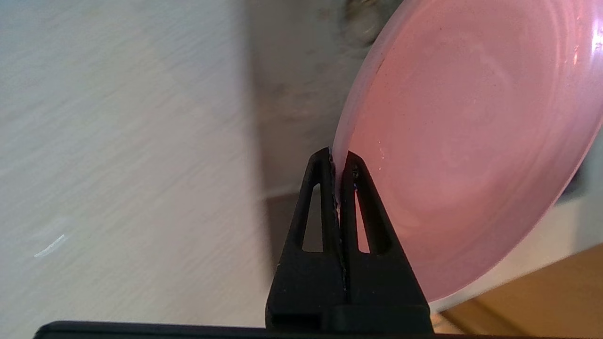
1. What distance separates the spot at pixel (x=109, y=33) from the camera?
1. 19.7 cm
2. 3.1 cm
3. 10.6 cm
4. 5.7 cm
1. 19.7 cm
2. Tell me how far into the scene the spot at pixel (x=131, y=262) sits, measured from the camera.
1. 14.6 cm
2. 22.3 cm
2. 22.3 cm
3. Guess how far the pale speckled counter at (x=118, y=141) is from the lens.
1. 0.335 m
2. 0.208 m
2. 0.208 m
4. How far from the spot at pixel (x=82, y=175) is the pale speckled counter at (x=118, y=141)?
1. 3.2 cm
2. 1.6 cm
1. 3.2 cm
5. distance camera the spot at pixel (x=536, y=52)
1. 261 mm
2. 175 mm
2. 175 mm
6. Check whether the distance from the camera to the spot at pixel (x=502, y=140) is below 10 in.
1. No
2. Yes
2. Yes
